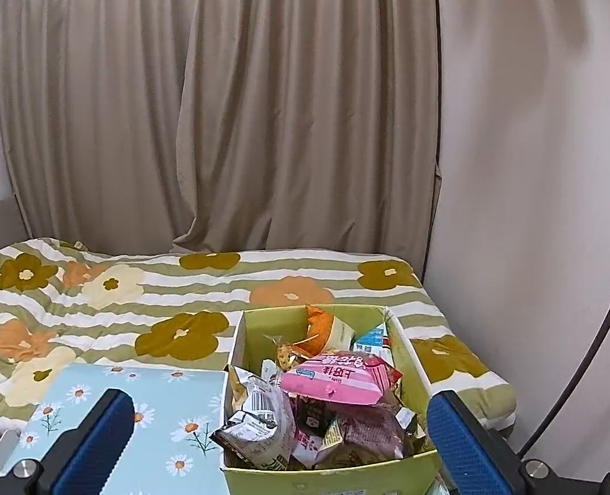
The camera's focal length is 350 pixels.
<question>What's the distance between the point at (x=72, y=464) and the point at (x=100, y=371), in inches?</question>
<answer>Roughly 25.3 inches.</answer>
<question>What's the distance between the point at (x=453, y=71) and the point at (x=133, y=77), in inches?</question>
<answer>Roughly 55.0 inches.</answer>
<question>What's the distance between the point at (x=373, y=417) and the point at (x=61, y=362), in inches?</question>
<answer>Roughly 36.5 inches.</answer>
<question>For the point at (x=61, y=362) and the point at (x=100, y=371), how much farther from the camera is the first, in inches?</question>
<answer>8.9 inches, approximately.</answer>
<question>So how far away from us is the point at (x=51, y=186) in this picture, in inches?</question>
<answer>Maybe 57.8 inches.</answer>
